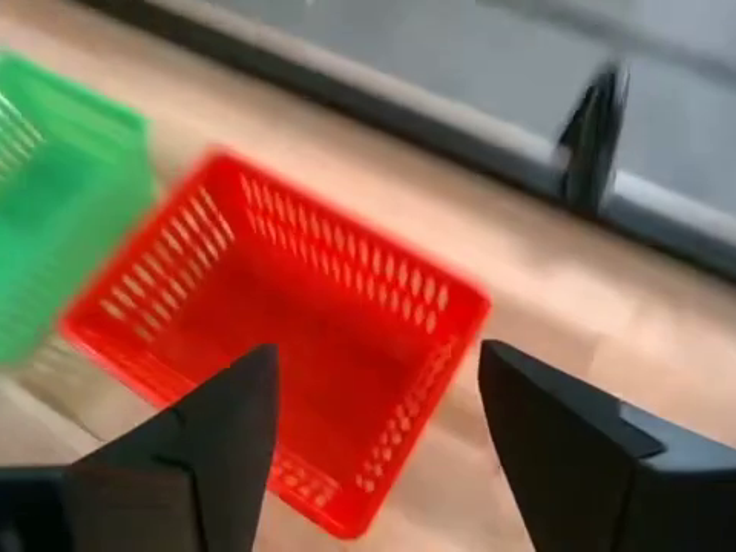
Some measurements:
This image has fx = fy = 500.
Lining my fingers up with the red basket at (252,269) takes a sideways move of 59 millimetres left.
The forward distance from the fingertips along the gripper's pointing direction to the red basket at (252,269) is 168 millimetres.
